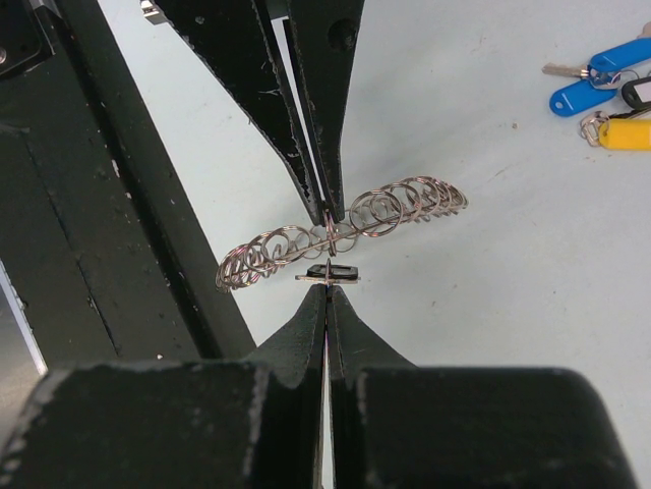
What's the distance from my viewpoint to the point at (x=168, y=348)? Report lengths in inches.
12.1 inches.
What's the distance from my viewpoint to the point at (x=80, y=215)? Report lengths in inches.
12.4 inches.
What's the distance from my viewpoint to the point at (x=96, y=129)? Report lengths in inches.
12.5 inches.
